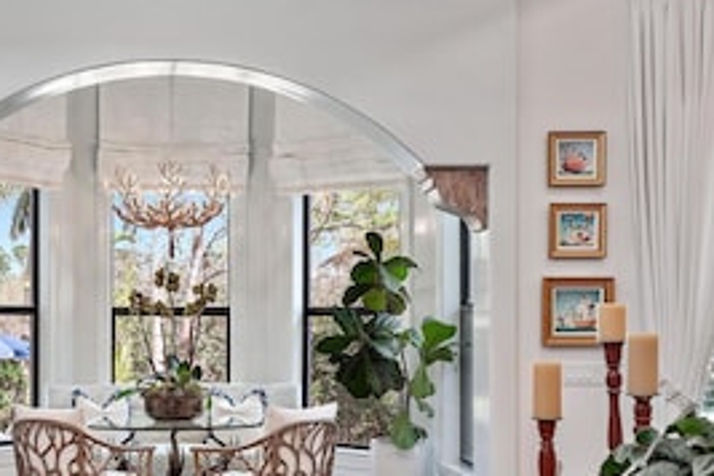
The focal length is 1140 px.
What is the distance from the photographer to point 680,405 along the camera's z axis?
5.84 m

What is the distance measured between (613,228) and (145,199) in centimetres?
367

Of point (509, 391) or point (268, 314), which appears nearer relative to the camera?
point (509, 391)

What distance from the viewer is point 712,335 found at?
5884mm

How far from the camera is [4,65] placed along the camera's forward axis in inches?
220

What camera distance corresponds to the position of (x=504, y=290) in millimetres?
5876

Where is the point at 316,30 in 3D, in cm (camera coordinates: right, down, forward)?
(-21, -102, 585)

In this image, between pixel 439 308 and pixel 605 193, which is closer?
pixel 605 193

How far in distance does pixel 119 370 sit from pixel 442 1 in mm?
4000

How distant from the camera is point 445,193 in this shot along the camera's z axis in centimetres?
589

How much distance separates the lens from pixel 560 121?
6.01m

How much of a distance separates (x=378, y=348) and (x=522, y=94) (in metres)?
2.17

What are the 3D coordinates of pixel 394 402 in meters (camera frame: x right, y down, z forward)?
(0.26, 1.14, 7.97)

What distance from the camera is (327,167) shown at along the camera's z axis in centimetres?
834

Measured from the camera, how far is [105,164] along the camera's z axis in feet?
27.8

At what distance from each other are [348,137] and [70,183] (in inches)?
83.1

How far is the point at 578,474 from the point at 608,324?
308 centimetres

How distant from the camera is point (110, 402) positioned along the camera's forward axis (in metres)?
7.54

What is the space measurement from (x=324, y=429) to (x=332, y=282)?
227cm

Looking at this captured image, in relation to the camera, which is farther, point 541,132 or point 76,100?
point 76,100

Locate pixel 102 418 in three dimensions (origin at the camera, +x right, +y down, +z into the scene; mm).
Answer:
(-1632, 1162, 7163)
